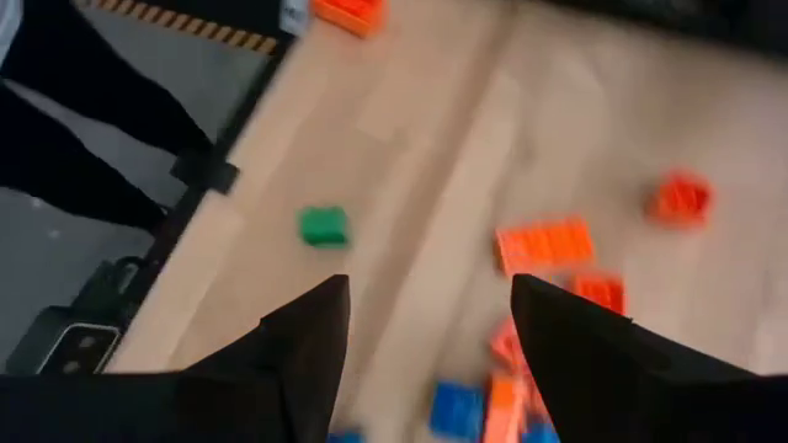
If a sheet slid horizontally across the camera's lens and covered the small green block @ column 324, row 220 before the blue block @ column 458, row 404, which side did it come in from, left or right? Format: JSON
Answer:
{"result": "left"}
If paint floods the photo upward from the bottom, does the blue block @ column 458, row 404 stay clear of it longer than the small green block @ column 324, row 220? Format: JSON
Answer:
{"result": "no"}
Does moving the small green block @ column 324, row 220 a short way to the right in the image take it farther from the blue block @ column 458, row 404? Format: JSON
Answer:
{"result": "no"}
